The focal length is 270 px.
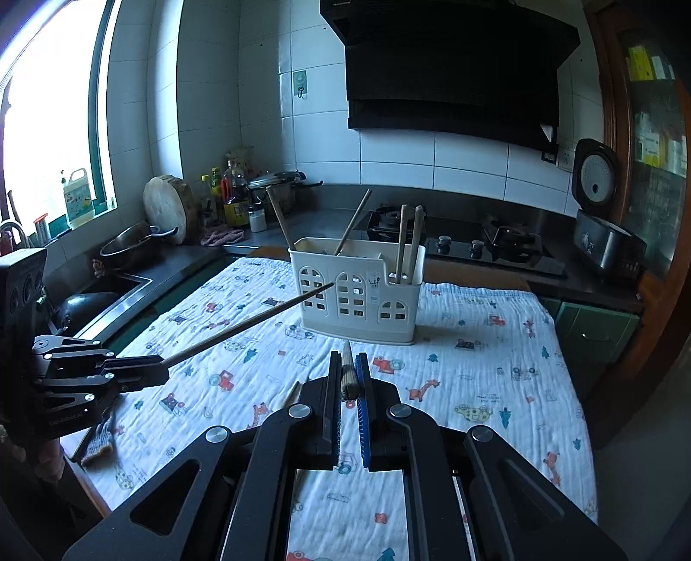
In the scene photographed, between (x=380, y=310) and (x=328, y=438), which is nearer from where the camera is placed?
(x=328, y=438)

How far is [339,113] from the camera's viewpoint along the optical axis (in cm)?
99.1

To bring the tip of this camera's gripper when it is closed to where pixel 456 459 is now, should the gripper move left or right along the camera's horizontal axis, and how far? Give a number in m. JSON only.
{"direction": "right", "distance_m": 0.030}

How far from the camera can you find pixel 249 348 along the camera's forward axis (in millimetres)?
401

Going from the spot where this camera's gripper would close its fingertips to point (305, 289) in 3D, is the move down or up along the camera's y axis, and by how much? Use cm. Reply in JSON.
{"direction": "up", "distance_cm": 4.3}

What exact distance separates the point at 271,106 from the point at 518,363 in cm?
141.0

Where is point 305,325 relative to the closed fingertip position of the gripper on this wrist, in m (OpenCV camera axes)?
(-0.068, 0.017, 0.317)

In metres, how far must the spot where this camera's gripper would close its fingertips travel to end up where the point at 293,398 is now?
0.225

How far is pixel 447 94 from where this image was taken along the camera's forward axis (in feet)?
2.444

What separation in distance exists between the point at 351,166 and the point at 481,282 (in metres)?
0.832

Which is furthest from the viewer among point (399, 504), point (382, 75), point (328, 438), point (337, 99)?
point (337, 99)

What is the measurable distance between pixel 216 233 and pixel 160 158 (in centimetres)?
53.9

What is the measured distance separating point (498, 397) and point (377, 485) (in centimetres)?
19.9

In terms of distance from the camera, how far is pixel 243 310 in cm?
50.1

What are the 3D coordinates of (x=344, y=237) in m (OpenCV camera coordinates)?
(0.000, -0.085, 0.398)

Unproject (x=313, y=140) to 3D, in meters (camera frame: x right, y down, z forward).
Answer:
(-0.145, -0.722, 1.096)

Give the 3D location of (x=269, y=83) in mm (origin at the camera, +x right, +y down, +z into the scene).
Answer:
(-375, -1045, 979)

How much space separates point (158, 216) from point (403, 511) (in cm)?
120.6

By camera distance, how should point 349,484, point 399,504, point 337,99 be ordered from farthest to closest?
point 337,99 → point 349,484 → point 399,504

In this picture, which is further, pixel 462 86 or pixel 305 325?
pixel 462 86

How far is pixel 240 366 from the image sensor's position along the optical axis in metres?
0.369

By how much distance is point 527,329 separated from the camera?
41.0 centimetres

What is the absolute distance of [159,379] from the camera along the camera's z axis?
0.155m

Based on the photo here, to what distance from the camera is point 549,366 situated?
0.328 m

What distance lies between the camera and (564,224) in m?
0.870

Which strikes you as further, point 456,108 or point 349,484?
point 456,108

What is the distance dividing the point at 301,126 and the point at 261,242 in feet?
2.152
